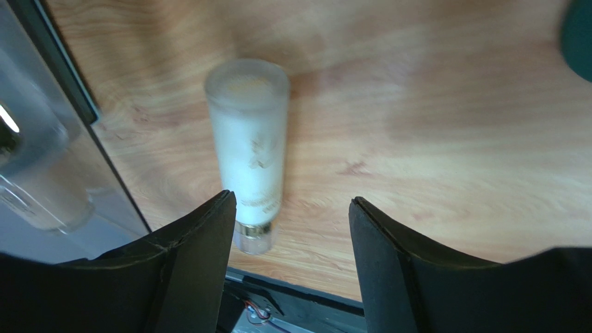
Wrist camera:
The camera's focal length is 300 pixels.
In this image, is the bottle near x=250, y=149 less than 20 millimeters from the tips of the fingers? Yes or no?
No.

